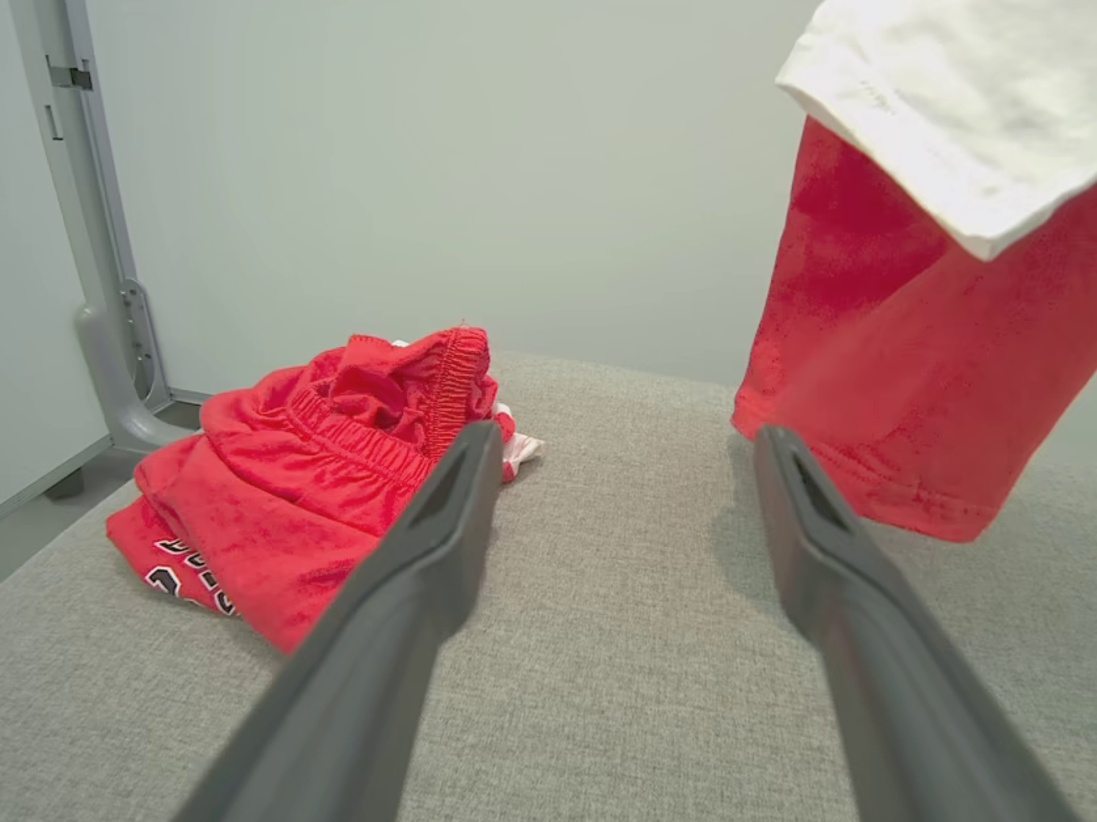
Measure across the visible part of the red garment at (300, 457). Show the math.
True size ≈ 13.2 cm
Edge pixels: (182, 597), (397, 345)
Size in pixels = √((397 - 182)² + (597 - 345)²) = 331 px
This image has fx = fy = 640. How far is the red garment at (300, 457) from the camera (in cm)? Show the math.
Depth = focal length · true size / size in pixels = 640 · 13.2 / 331 = 25.5 cm
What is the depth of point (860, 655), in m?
0.069
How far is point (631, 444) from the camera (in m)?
0.376
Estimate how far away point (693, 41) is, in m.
0.630
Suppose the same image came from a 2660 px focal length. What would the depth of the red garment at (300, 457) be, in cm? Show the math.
Depth = focal length · true size / size in pixels = 2660 · 13.2 / 331 = 106.1 cm
